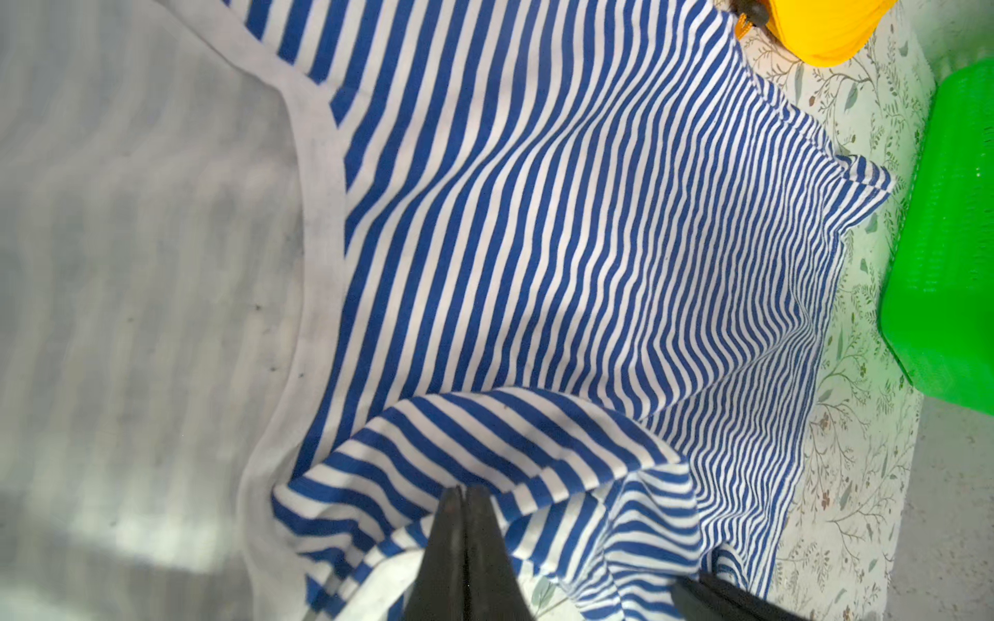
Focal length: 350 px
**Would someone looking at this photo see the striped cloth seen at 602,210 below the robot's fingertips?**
No.

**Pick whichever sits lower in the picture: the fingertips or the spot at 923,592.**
The spot at 923,592.

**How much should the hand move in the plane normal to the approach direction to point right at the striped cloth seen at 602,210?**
5.9 centimetres right, 5.2 centimetres up.

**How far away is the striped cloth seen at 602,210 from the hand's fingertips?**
13.0 centimetres.

